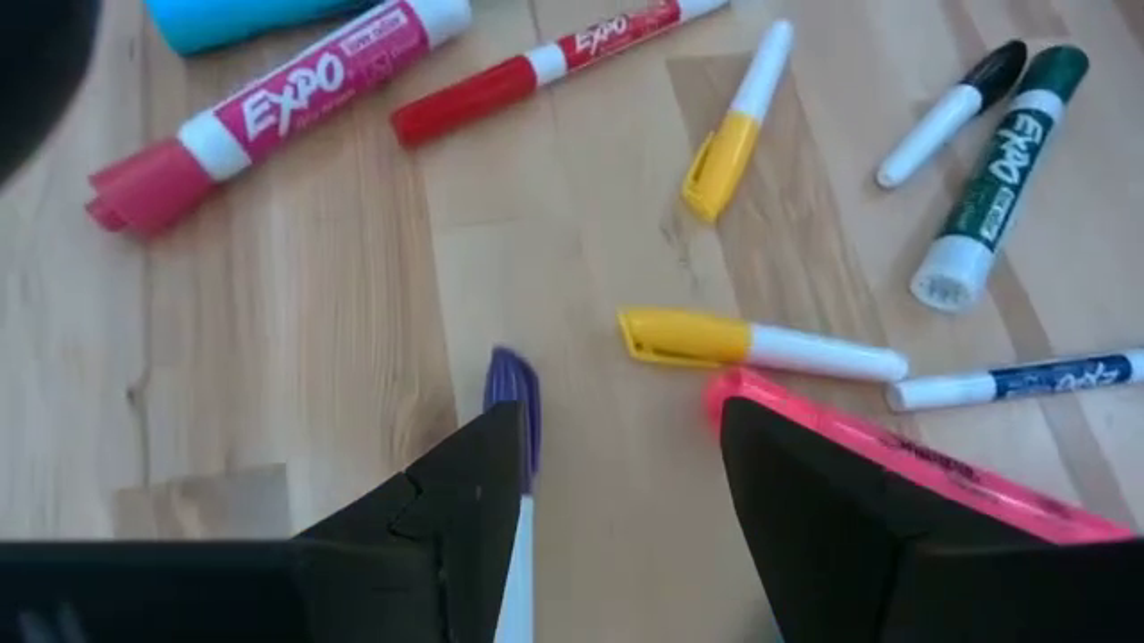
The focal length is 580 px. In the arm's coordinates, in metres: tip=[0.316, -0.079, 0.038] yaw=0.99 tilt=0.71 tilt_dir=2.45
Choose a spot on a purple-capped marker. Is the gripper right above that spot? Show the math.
Purple-capped marker: at (513, 386)
Going straight down, the gripper lands at: (597, 462)
Offset right in the image ≈ -0.022 m
Offset up in the image ≈ 0.018 m
Image right, in the arm's axes = (cos(yaw), sin(yaw)) = (cos(0.99), sin(0.99)) = (0.549, 0.836)
Image up, in the arm's axes = (-sin(yaw), cos(yaw)) = (-0.836, 0.549)
Move = offset right × image right + offset up × image up = -0.022 × (0.549, 0.836) + 0.018 × (-0.836, 0.549) = (-0.027, -0.009) m
Target = tip + move = (0.316, -0.079) + (-0.027, -0.009) = (0.289, -0.088) m
Distance to move = √((-0.027)² + (-0.009)²) = 0.028 m
Lined up (within 0.02 m)? 0.028 ≥ 0.02, so no
